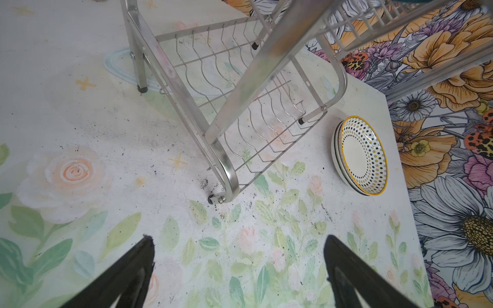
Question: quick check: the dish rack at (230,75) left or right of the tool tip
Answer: Left.

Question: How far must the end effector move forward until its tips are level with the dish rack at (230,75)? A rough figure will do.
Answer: About 37 cm.

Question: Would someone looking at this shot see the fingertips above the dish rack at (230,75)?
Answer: No.

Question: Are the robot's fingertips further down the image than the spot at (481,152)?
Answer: Yes.

